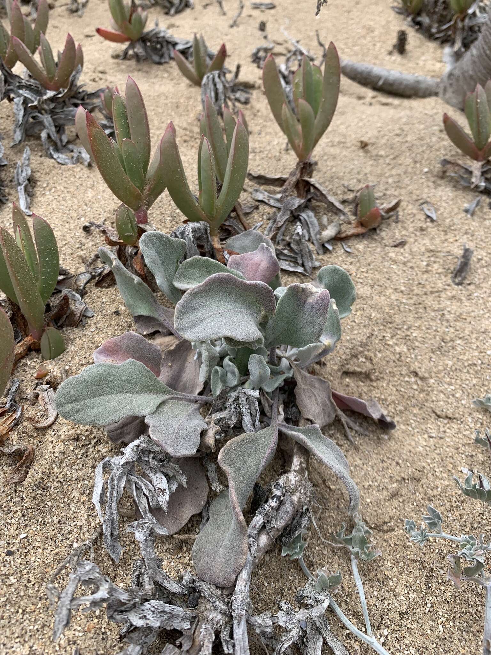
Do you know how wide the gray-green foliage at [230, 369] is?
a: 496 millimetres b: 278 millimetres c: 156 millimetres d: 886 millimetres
c
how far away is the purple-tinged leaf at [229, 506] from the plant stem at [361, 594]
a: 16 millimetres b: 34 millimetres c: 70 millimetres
c
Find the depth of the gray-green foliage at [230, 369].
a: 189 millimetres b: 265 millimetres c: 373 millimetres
c
